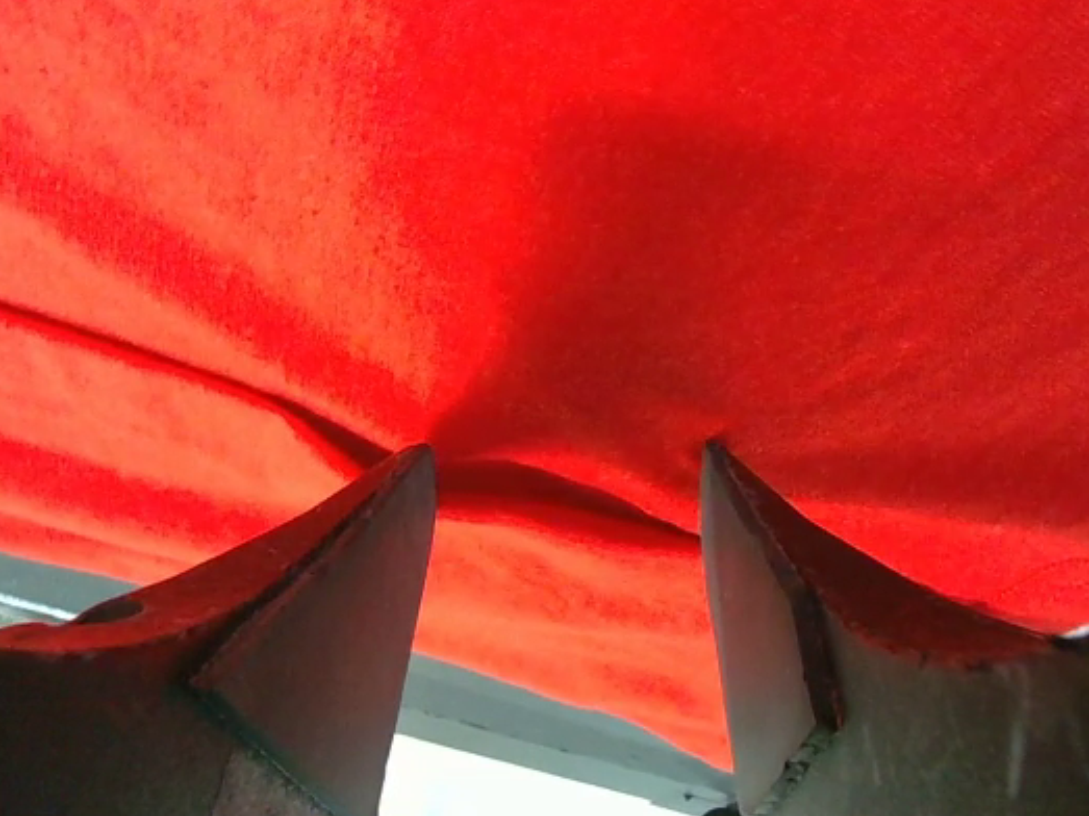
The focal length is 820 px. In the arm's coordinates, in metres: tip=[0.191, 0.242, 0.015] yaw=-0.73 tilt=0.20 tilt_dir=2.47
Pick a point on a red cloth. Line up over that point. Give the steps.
Red cloth: pixel (556, 175)
Spot straight below the gripper: (563, 466)
Offset right in the picture ≈ 0.001 m
Offset up in the picture ≈ 0.064 m
Picture right, in the arm's axes = (cos(yaw), sin(yaw)) = (cos(-0.73), sin(-0.73)) = (0.745, -0.667)
Picture up, in the arm's axes = (-sin(yaw), cos(yaw)) = (0.667, 0.745)
Move = offset right × picture right + offset up × picture up = 0.001 × (0.745, -0.667) + 0.064 × (0.667, 0.745) = (0.043, 0.047) m
New position = tip + move = (0.191, 0.242) + (0.043, 0.047) = (0.234, 0.289) m
Length of the move = √(0.043² + 0.047²) = 0.064 m
Lined up before the move (within 0.02 m)? 0.064 ≥ 0.02, so no
